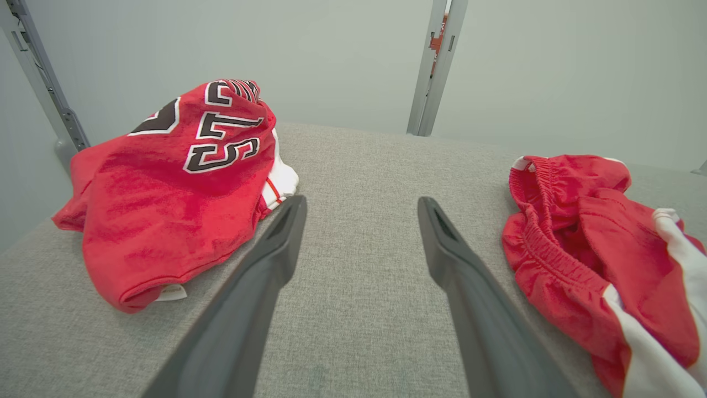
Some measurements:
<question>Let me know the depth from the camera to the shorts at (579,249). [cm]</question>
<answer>Approx. 21.9 cm</answer>
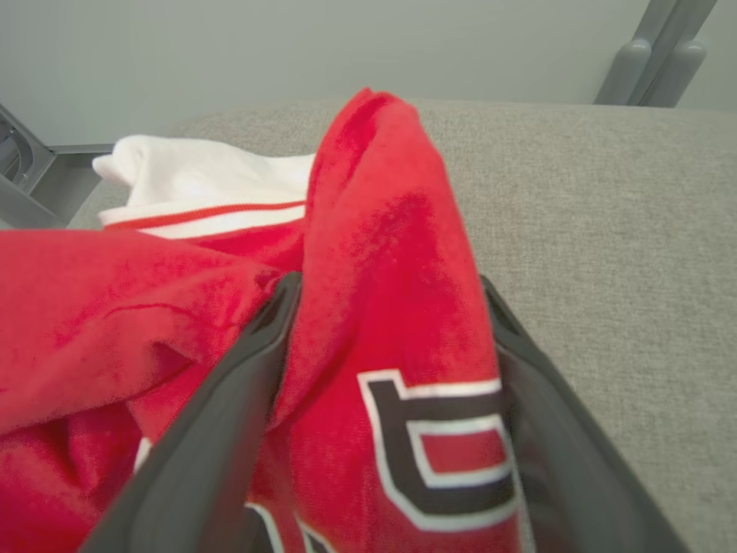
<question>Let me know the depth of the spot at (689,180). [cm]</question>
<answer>Approx. 16.6 cm</answer>
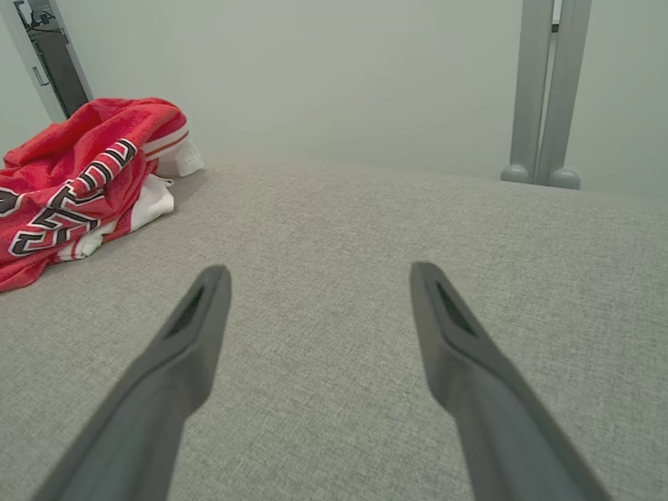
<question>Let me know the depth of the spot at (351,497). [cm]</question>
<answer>Approx. 17.7 cm</answer>
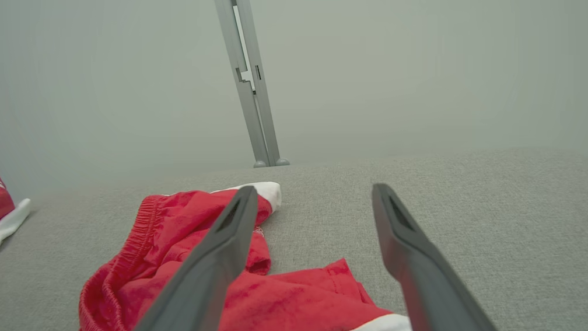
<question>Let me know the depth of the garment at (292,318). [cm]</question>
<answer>Approx. 18.6 cm</answer>
